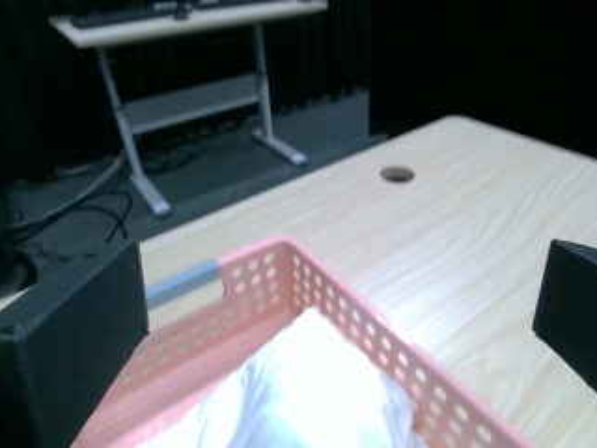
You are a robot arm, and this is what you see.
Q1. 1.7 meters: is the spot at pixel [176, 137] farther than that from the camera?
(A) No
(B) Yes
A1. (B)

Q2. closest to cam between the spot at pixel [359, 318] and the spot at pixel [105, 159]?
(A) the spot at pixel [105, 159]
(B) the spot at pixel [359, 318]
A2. (B)

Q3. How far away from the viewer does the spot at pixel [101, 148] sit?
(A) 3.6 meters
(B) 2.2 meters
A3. (B)

